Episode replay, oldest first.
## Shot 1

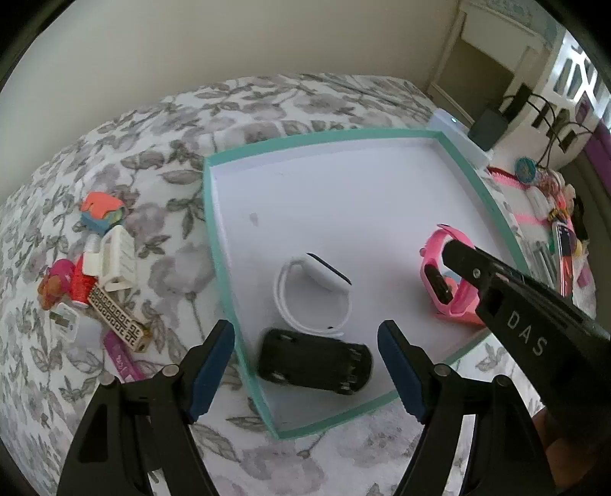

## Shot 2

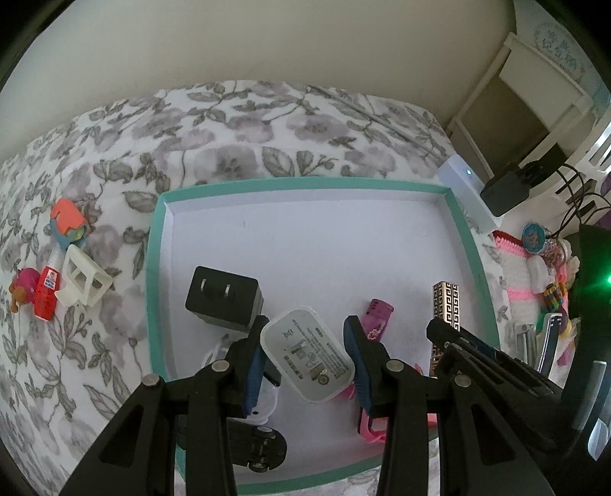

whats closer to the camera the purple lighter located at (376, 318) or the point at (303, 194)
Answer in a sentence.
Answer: The purple lighter located at (376, 318) sits closer.
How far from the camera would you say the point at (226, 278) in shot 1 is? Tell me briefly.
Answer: Approximately 16.0 cm.
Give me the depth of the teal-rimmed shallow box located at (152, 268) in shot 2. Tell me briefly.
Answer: Roughly 14.3 cm.
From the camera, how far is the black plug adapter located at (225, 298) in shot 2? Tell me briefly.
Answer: Estimated at 12.3 cm.
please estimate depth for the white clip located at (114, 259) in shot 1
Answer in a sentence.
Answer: The depth is 14.5 cm.
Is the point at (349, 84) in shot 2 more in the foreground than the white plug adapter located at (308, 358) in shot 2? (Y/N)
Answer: N
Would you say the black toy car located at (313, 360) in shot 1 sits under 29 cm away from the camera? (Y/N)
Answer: Y
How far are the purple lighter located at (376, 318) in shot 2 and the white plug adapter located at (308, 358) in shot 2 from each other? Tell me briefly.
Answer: Close to 10.0 cm.
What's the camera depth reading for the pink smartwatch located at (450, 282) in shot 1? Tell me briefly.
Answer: Maybe 16.2 cm.
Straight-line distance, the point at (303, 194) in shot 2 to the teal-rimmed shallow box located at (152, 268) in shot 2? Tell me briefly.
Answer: Just about 13.7 cm.
